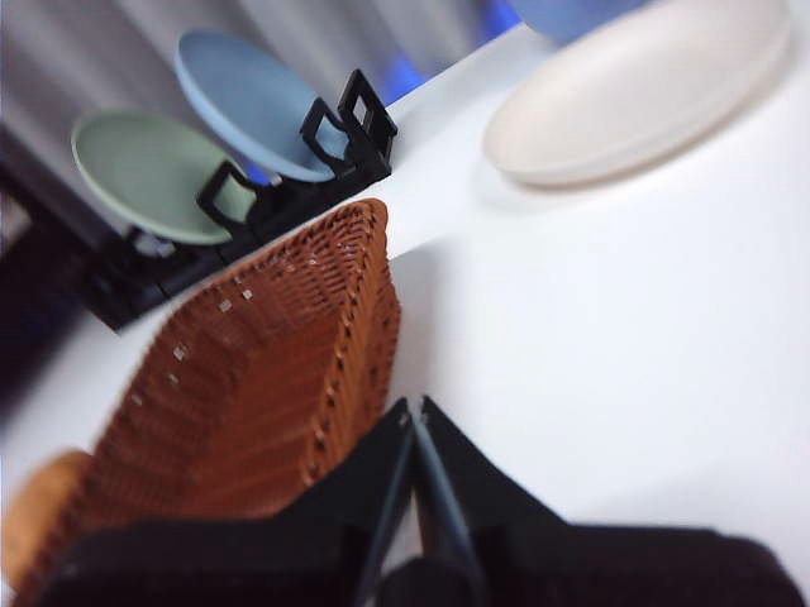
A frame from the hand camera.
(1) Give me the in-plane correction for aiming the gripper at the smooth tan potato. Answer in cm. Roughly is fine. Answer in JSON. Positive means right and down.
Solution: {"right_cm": -21, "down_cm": 15}
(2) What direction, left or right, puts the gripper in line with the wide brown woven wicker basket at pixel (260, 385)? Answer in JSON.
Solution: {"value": "left"}
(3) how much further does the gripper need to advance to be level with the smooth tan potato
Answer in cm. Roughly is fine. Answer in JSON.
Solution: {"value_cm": 14}
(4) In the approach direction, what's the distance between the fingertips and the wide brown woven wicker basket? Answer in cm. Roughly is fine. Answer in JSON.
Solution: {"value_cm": 25}
